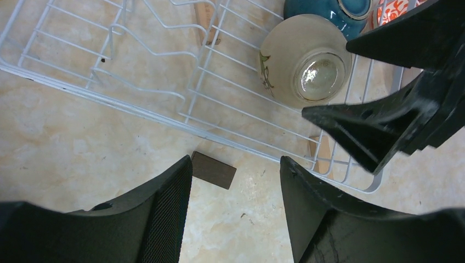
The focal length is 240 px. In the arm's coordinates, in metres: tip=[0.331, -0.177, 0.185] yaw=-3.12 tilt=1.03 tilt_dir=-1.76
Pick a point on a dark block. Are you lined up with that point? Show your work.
Dark block: at (214, 170)
Going straight down, the gripper lands at: (192, 161)
Gap right in the image ≈ 0.025 m
Gap up in the image ≈ -0.011 m
Image right, in the arm's axes = (cos(yaw), sin(yaw)) = (cos(-3.12), sin(-3.12)) = (-1.000, -0.022)
Image up, in the arm's axes = (-sin(yaw), cos(yaw)) = (0.022, -1.000)
Move = gap right × image right + gap up × image up = 0.025 × (-1.000, -0.022) + (-0.011) × (0.022, -1.000) = (-0.025, 0.010) m
Target = tip + move = (0.331, -0.177) + (-0.025, 0.010) = (0.306, -0.167) m
Length of the move = √((-0.025)² + 0.010²) = 0.027 m
Lined up (within 0.02 m)? 0.027 ≥ 0.02, so no
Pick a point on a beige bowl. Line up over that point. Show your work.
Beige bowl: at (304, 59)
Going straight down, the gripper lands at: (192, 161)
Gap right in the image ≈ 0.097 m
Gap up in the image ≈ 0.107 m
Image right, in the arm's axes = (cos(yaw), sin(yaw)) = (cos(-3.12), sin(-3.12)) = (-1.000, -0.022)
Image up, in the arm's axes = (-sin(yaw), cos(yaw)) = (0.022, -1.000)
Move = gap right × image right + gap up × image up = 0.097 × (-1.000, -0.022) + 0.107 × (0.022, -1.000) = (-0.095, -0.109) m
Target = tip + move = (0.331, -0.177) + (-0.095, -0.109) = (0.236, -0.286) m
Length of the move = √((-0.095)² + (-0.109)²) = 0.145 m
Lined up to begin with (within 0.02 m)? 0.145 ≥ 0.02, so no
